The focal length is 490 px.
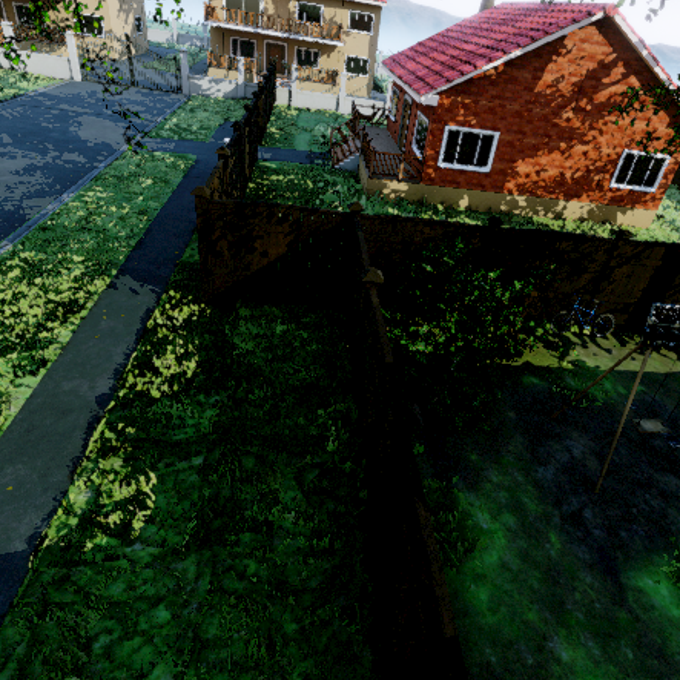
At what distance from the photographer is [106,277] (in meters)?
11.9

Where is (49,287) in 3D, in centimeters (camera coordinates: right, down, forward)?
(-621, -111, 1125)

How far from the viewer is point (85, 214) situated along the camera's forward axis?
49.1 ft

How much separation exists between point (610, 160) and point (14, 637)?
21.1 meters

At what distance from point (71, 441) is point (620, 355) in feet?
36.4

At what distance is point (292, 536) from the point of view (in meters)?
6.45

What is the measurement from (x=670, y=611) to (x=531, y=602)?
1886 mm

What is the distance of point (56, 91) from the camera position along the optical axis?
93.8 feet

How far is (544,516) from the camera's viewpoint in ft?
22.6

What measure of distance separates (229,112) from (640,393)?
26.8 m

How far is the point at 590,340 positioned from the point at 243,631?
9787 mm

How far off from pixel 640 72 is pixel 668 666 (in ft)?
60.3

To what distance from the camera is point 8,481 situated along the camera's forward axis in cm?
700

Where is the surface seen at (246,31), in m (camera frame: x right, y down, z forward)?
(-7.06, -23.92, 39.51)

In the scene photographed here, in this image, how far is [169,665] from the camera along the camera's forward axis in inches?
203

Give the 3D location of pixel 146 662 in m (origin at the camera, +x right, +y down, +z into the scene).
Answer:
(-1.97, 3.33, 5.17)

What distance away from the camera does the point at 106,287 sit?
11.5 metres

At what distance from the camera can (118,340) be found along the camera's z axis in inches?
389

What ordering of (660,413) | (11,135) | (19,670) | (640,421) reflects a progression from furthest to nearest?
(11,135) > (660,413) > (640,421) > (19,670)

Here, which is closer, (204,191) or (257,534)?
(257,534)

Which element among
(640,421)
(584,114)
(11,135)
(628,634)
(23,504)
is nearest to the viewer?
(628,634)

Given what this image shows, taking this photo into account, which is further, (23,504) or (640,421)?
(640,421)

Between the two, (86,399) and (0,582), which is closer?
(0,582)
